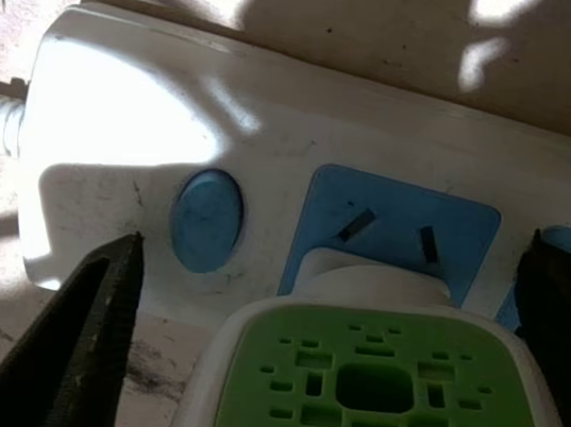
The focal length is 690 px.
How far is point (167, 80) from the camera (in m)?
0.119
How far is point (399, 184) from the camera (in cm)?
12.3
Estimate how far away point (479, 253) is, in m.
0.128
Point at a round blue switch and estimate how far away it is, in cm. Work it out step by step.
Pixel: (205, 210)
Endpoints: (171, 220), (242, 220)
Span in the image = 242 - 171 = 71 px
Physical span ≈ 1.4 cm
Depth = focal length × physical span / span in the image = 690 × 1.4 / 71 = 13.6 cm
